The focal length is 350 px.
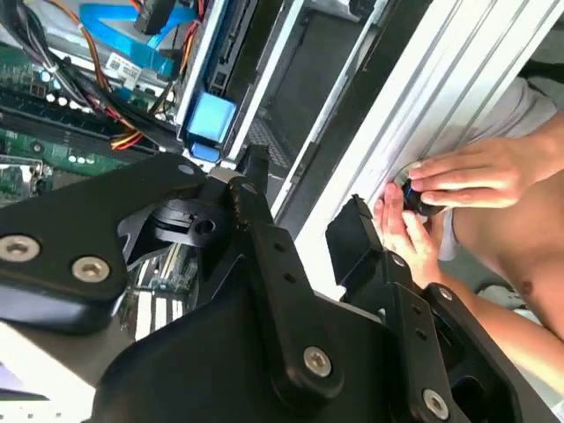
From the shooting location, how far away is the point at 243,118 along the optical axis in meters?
0.220

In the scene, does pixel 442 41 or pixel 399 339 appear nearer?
pixel 399 339

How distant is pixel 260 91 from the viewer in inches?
8.36

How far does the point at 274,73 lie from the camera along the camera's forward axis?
355 millimetres

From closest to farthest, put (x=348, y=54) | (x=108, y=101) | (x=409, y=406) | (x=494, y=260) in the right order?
(x=409, y=406), (x=348, y=54), (x=108, y=101), (x=494, y=260)

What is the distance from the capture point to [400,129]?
0.441m

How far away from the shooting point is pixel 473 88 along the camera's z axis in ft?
1.427

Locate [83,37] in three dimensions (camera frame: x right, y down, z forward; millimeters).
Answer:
(-167, -146, 293)

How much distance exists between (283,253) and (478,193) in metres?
0.420

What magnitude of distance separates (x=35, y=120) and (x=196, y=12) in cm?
18.0

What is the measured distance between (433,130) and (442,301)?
1.313 ft

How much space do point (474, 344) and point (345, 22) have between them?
224 mm

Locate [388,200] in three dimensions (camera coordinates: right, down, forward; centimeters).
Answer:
(14.7, -1.3, 47.7)

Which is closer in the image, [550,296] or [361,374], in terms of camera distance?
[361,374]

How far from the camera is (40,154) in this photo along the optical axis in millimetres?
329

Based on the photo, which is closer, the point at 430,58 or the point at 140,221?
the point at 140,221

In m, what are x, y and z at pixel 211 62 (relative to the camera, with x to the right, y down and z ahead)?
(-0.040, -0.086, 0.203)

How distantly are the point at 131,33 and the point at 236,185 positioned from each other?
0.275 metres

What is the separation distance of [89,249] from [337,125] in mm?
178

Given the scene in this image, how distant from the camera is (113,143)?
0.280 meters

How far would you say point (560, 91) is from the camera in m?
0.816

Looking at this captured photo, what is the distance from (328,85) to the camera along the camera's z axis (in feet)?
0.814

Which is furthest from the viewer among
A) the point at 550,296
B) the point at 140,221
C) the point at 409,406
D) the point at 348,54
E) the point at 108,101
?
the point at 550,296
